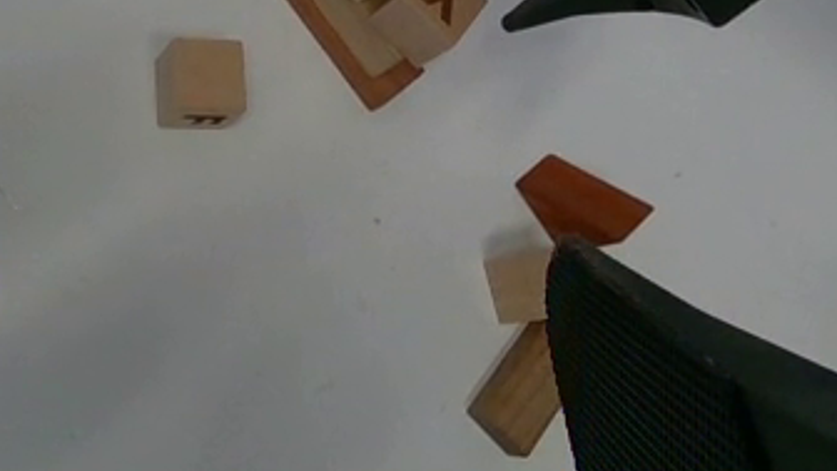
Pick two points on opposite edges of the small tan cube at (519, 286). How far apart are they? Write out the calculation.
True size ≈ 3.2 cm
Edge pixels: (519, 252), (519, 322)
Apparent size = 322 − 252 = 70 px
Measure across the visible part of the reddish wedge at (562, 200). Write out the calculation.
True size ≈ 5.8 cm
Edge pixels: (521, 179), (630, 235)
Apparent size = √((630 − 521)² + (235 − 179)²) = 123 px
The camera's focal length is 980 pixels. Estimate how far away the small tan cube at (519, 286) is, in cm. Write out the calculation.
Distance = focal length × true size ÷ apparent size = 980 × 3.2 ÷ 70 = 44.8 cm
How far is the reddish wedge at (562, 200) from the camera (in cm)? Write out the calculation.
Distance = focal length × true size ÷ apparent size = 980 × 5.8 ÷ 123 = 46.2 cm
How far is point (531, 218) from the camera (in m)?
0.474
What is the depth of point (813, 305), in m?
0.534
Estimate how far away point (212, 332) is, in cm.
39.9
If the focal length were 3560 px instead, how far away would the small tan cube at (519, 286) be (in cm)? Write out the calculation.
Distance = focal length × true size ÷ apparent size = 3560 × 3.2 ÷ 70 = 162.7 cm
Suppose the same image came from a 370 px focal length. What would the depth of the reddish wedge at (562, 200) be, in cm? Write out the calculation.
Distance = focal length × true size ÷ apparent size = 370 × 5.8 ÷ 123 = 17.4 cm
